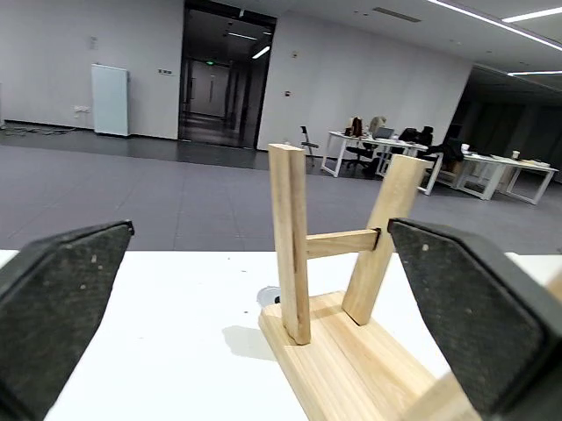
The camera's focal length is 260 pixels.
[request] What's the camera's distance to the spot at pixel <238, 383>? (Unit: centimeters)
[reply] 27.6 cm
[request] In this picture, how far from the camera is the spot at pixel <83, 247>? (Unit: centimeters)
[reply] 7.4 cm
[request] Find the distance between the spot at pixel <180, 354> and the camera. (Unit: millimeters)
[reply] 298 mm
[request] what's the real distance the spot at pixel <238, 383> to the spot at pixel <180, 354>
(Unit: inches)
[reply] 2.9 in
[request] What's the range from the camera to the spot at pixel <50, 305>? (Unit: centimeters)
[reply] 6.2 cm
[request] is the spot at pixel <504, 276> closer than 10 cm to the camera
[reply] yes
